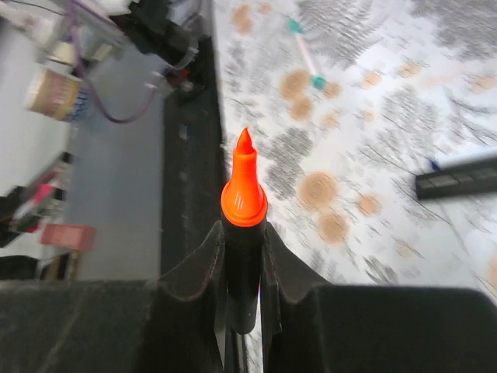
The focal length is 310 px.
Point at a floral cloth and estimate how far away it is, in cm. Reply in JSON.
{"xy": [408, 99], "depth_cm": 27.1}
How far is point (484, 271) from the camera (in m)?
0.205
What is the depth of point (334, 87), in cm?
32.3
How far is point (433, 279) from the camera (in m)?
0.220
